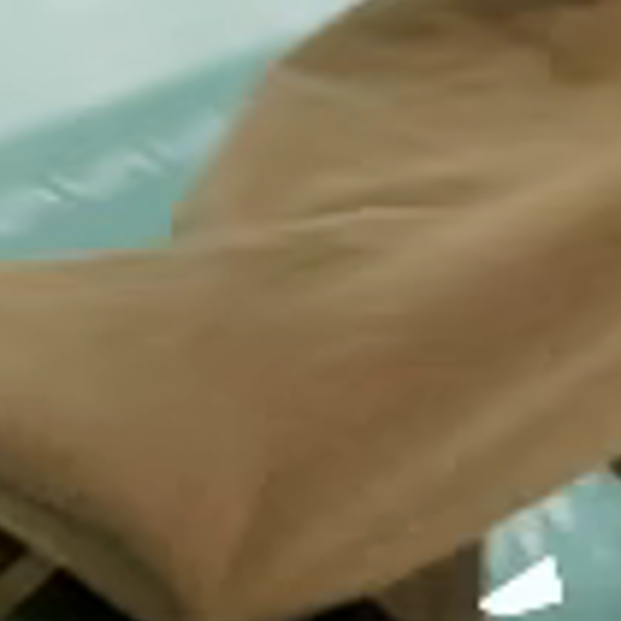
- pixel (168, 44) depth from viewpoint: 41.3 centimeters
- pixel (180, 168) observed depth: 41.2 centimeters
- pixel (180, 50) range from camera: 41.5 centimeters
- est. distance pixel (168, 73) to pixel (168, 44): 0.9 centimeters
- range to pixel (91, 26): 39.7 centimeters
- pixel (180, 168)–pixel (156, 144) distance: 1.0 centimeters
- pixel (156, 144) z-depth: 40.8 centimeters
